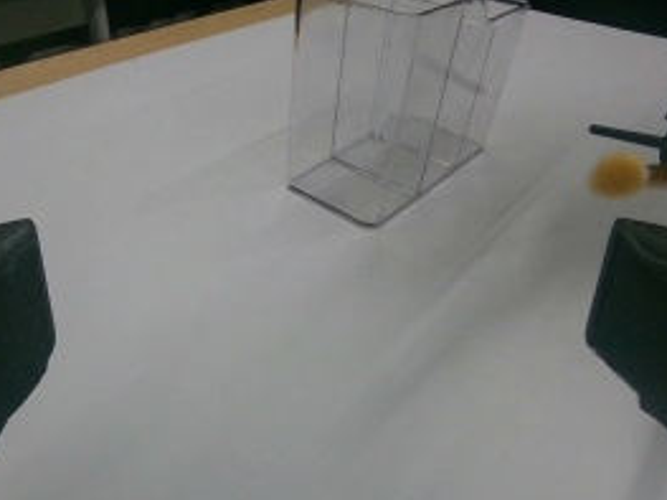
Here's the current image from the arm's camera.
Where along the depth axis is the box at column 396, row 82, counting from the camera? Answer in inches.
Its depth is about 9 inches.
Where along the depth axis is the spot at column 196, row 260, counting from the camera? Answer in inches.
Roughly 10 inches from the viewpoint.
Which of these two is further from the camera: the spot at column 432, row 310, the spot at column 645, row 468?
I'd go with the spot at column 432, row 310.
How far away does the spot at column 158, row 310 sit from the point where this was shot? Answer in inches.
Its depth is about 8 inches.
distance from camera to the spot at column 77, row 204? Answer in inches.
Close to 10 inches.
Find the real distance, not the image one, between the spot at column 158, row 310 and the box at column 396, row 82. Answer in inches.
Estimated: 5 inches.
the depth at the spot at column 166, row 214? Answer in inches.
The spot at column 166, row 214 sits about 11 inches away.
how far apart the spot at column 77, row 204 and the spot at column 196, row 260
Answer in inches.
Best guess: 3 inches.
